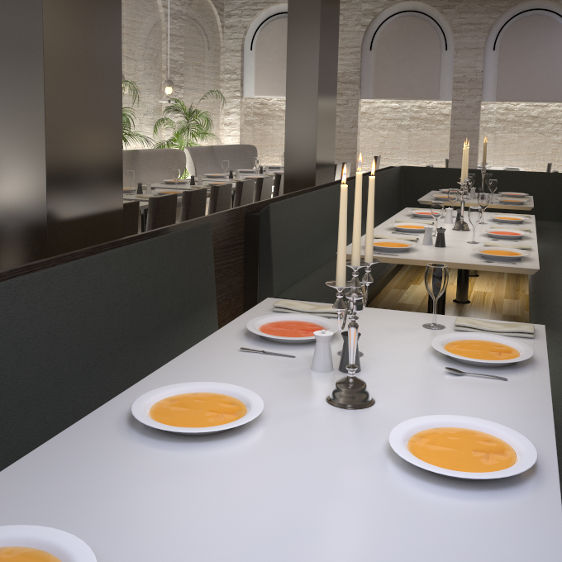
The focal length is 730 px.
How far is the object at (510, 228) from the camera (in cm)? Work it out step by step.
Opposite edges: (491, 225), (531, 230)
Actual span ~ 28.7 cm
Span in pixels = sqrt((531 - 491)**2 + (230 - 225)**2) = 40 px
Distance = focal length * actual span / span in pixels = 730 * 28.7 / 40 = 523.8 cm
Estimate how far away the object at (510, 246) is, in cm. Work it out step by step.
Opposite edges: (484, 243), (531, 247)
Actual span ~ 29.1 cm
Span in pixels = sqrt((531 - 484)**2 + (247 - 243)**2) = 47 px
Distance = focal length * actual span / span in pixels = 730 * 29.1 / 47 = 452.0 cm
